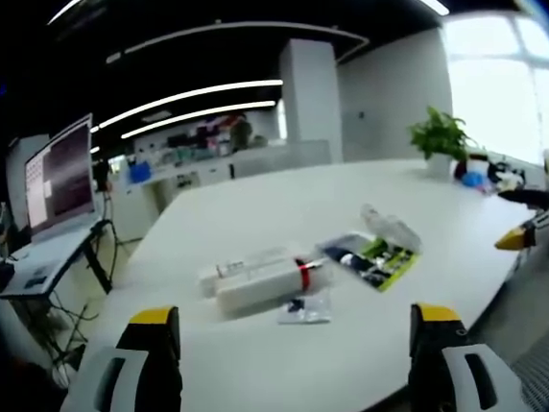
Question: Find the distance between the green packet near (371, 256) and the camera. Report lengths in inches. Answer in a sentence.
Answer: Relative to the camera, the green packet near (371, 256) sits at a depth of 12.2 inches.

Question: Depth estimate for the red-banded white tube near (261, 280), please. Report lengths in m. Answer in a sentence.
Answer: The estimated depth of the red-banded white tube near (261, 280) from the camera is 0.253 meters.

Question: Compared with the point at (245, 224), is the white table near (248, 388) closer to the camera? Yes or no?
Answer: Yes

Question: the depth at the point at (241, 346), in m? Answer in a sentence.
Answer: Seen from the camera, the point at (241, 346) lies at a depth of 0.191 meters.

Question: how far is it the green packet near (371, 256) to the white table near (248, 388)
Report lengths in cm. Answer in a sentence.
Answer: distance from the green packet near (371, 256) to the white table near (248, 388) is roughly 27.4 centimeters

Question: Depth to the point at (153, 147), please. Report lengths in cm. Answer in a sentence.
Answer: The depth of the point at (153, 147) is 459.6 centimeters.

